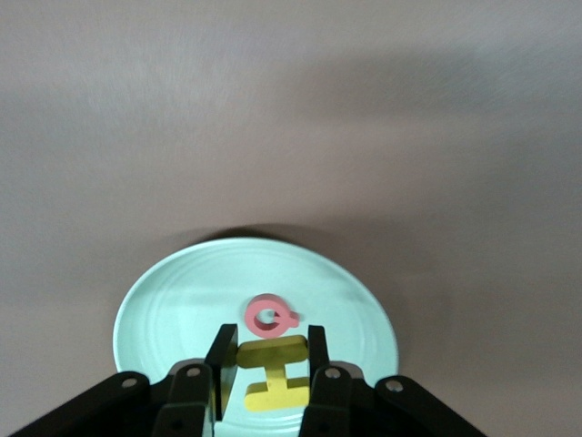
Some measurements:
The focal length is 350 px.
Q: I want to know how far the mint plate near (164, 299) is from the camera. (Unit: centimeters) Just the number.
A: 25.3
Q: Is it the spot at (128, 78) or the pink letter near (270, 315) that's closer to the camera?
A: spot at (128, 78)
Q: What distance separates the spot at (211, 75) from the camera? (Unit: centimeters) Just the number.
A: 20.5
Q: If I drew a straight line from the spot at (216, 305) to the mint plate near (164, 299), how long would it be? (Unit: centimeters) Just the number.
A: 3.8
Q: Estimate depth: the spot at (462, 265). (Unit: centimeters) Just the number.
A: 24.3
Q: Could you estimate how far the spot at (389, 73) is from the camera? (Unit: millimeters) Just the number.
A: 201
